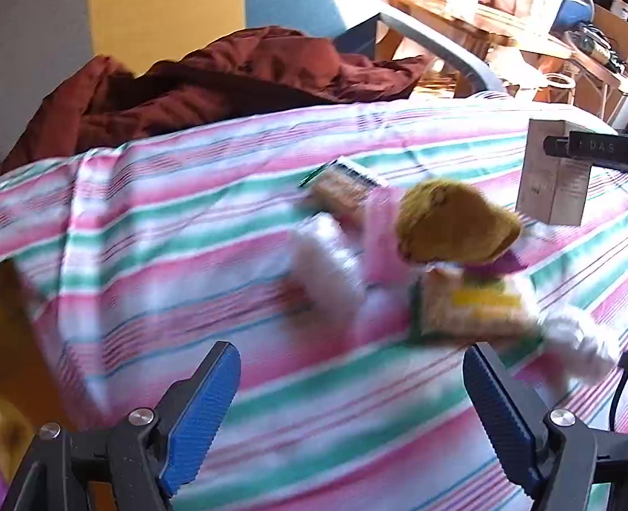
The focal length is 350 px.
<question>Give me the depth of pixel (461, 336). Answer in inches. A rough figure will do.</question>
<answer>Looks like 9in.</answer>
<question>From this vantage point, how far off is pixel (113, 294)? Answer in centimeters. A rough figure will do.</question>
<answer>Pixel (113, 294) sits about 23cm away.</answer>
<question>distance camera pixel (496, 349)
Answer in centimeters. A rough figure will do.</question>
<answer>22cm.</answer>
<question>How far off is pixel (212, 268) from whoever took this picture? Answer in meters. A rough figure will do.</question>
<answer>0.25m from the camera.</answer>
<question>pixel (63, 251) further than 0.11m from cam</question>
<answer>Yes.</answer>
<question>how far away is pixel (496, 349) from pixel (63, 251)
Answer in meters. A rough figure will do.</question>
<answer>Close to 0.36m.</answer>
